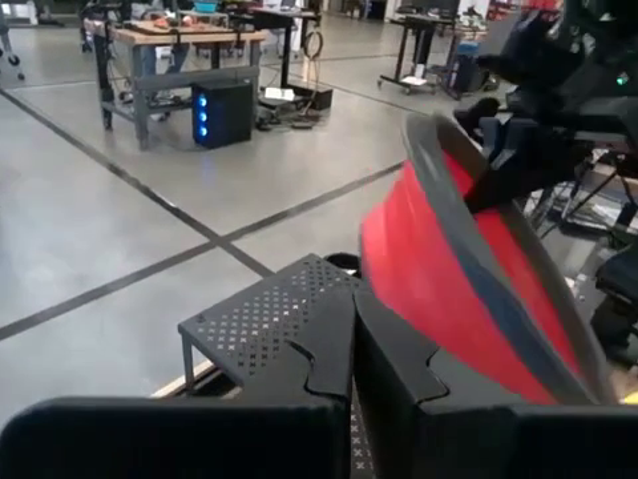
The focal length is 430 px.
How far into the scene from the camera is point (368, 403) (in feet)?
0.280

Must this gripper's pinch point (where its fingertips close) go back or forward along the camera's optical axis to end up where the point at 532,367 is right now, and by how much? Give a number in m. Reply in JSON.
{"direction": "forward", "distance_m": 0.068}

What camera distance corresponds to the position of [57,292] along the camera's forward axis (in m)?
1.945

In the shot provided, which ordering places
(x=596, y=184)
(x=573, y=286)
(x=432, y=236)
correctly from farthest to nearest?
1. (x=596, y=184)
2. (x=573, y=286)
3. (x=432, y=236)

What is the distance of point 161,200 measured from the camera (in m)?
2.768

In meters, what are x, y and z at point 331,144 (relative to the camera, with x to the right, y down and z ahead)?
(0.113, -0.870, 3.962)

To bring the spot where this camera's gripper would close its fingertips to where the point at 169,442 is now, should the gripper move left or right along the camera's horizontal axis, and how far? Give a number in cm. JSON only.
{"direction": "left", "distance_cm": 2.0}

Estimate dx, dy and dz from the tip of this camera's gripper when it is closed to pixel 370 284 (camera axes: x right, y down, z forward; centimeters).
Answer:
(1.8, 0.3, 10.8)

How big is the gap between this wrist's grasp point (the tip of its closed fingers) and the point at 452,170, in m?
0.238

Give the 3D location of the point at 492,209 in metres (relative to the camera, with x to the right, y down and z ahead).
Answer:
(0.139, -0.024, 0.348)

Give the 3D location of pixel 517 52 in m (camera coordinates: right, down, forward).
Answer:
(0.135, -0.127, 0.293)

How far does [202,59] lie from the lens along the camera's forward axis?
12.284 ft

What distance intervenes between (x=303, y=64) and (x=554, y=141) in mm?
5757

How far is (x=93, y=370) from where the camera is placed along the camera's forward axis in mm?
1588

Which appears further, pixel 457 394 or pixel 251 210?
pixel 251 210

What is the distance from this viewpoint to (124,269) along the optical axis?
213.2 centimetres

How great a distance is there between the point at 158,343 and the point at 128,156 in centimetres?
206.4

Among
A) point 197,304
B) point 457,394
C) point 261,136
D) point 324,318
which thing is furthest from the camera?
point 261,136

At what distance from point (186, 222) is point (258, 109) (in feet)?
6.779

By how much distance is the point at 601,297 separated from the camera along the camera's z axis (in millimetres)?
809

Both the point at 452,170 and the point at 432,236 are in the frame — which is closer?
the point at 432,236

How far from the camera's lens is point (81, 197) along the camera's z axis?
2.692 meters

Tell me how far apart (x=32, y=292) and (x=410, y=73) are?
201.21 inches

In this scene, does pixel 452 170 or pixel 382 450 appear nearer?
pixel 382 450

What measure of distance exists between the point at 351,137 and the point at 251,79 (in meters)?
1.093

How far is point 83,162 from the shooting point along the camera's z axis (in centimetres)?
312.5

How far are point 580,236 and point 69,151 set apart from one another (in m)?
3.558
